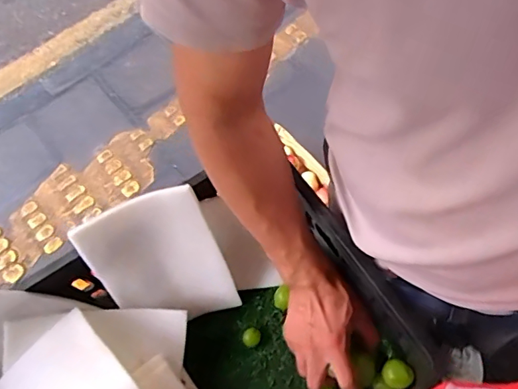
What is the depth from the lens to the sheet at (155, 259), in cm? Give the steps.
Edges: (138, 196), (192, 318)
True span across the line of sight ~ 15.9 cm
Apparent span = sqrt((192 - 138)**2 + (318 - 196)**2) = 133 px
Focal length ~ 480 px
Distance from the camera = focal length * true span / apparent span = 480 * 15.9 / 133 = 57.4 cm
